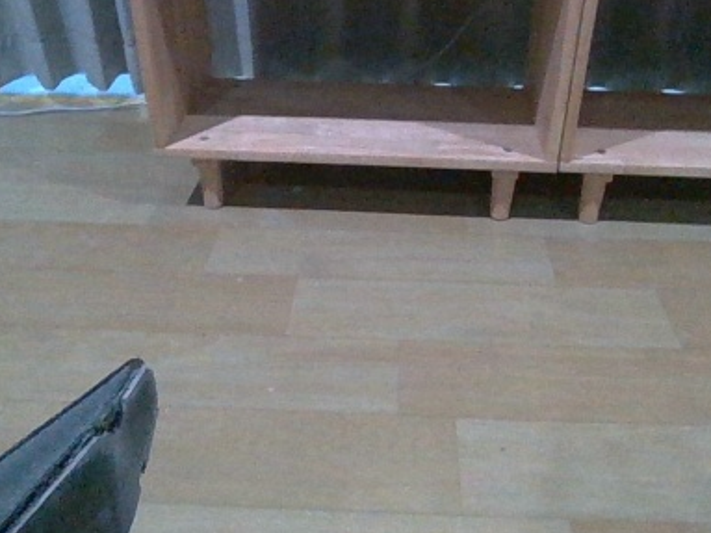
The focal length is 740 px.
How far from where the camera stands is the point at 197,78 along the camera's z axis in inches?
49.61

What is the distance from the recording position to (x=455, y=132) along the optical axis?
3.964 ft

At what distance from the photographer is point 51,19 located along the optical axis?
149.9 centimetres

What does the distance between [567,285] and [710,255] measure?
0.242 m

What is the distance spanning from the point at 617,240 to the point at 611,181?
0.605ft

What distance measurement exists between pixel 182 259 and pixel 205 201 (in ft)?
0.514

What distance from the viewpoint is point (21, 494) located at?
0.246 ft

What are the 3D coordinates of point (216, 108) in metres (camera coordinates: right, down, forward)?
(-0.236, -0.269, 1.262)

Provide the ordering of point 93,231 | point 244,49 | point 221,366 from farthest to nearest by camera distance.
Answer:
1. point 244,49
2. point 93,231
3. point 221,366

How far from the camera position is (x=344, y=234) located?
3.591 feet

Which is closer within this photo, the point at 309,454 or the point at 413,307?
the point at 309,454

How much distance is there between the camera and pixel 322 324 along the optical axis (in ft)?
3.055

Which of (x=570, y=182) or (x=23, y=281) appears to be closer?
(x=23, y=281)

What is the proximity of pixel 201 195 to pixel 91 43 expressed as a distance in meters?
0.547

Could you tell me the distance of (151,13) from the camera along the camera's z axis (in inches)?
40.96

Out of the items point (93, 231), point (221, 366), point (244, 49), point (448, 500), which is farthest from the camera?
point (244, 49)

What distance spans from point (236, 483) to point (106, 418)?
68.0 cm

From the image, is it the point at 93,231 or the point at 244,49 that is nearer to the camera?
the point at 93,231

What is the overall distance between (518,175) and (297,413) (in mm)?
556

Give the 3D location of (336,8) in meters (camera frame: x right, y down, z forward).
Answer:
(-0.035, -0.486, 1.381)

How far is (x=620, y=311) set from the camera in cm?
95.2

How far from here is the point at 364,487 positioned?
28.68 inches

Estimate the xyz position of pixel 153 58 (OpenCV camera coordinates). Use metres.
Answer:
(-0.292, -0.300, 1.068)
